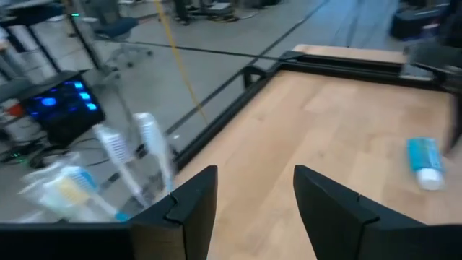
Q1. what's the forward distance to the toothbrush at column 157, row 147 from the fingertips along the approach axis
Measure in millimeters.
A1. 94 mm

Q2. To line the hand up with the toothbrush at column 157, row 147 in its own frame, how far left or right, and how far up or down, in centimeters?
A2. left: 7.7 cm / down: 2.9 cm

